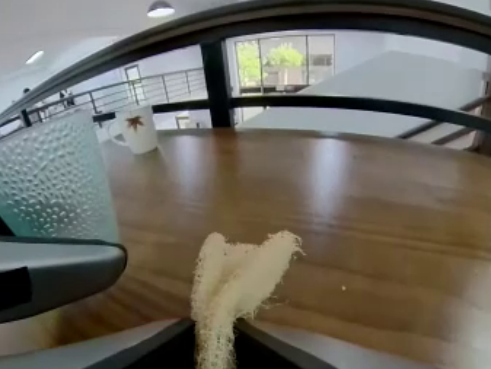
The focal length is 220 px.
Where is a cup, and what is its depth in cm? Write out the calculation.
Position in the image: (131, 129)
Edges: (128, 108), (136, 153)
Size in pixels = √((136 − 128)² + (153 − 108)²) = 46 px
Actual size ≈ 9.2 cm
Distance from the camera = focal length × actual size / size in pixels = 220 × 9.2 / 46 = 44.0 cm
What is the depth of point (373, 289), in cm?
13.5
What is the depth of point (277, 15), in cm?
36.7
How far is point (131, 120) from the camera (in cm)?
40.1
